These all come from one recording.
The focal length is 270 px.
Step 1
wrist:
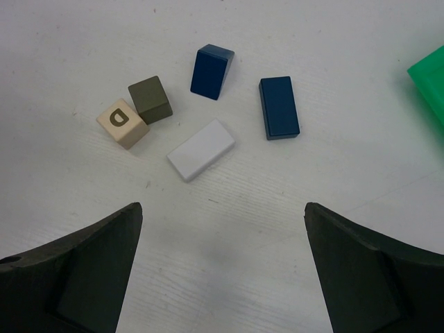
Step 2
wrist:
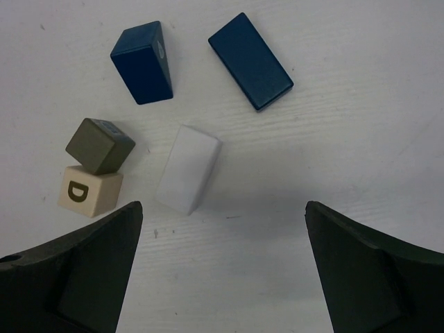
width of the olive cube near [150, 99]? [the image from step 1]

around 2.8 centimeters

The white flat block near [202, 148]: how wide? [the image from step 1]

around 3.0 centimeters

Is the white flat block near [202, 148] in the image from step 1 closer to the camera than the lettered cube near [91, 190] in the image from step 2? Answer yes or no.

no

